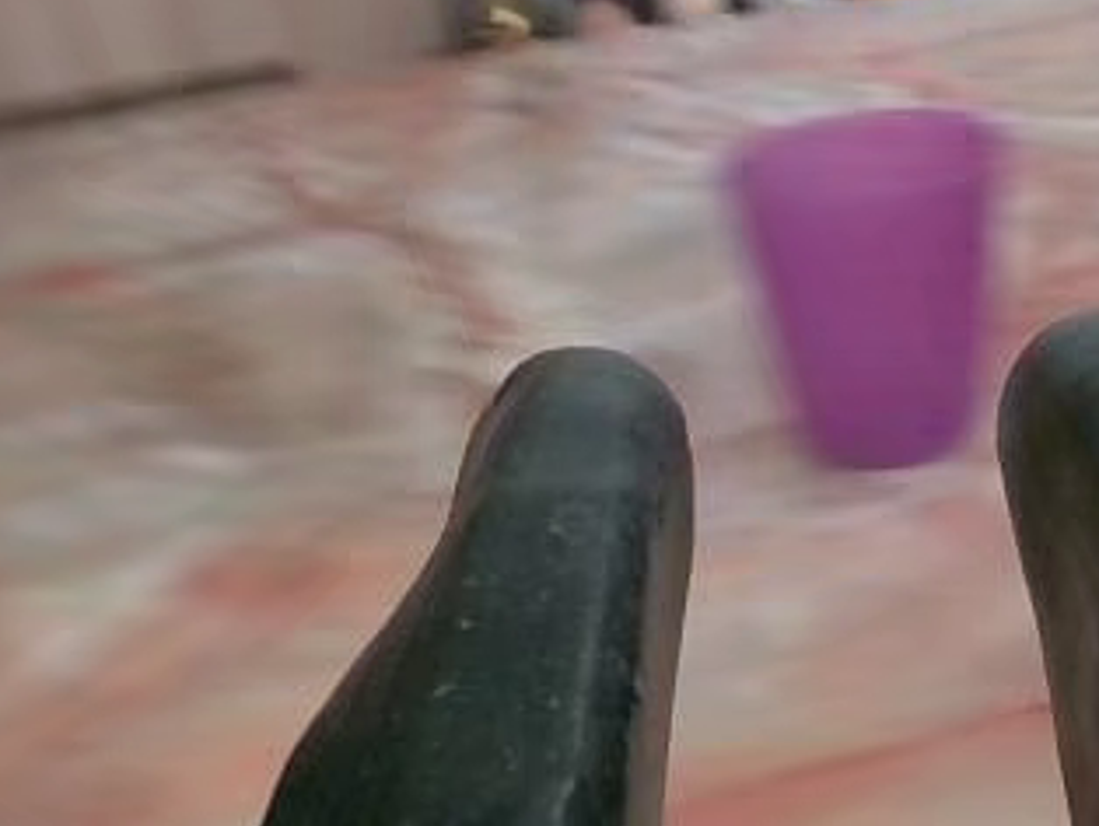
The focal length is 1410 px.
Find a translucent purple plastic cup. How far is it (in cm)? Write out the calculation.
Position in the image: (873, 281)
Opposite edges: (757, 290), (988, 290)
Size in the image = 988 - 757 = 231 px
Actual size ≈ 6.0 cm
Distance = focal length * actual size / size in the image = 1410 * 6.0 / 231 = 36.6 cm
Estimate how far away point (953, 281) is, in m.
0.357
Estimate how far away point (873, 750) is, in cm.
28.4
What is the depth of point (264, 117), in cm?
87.0
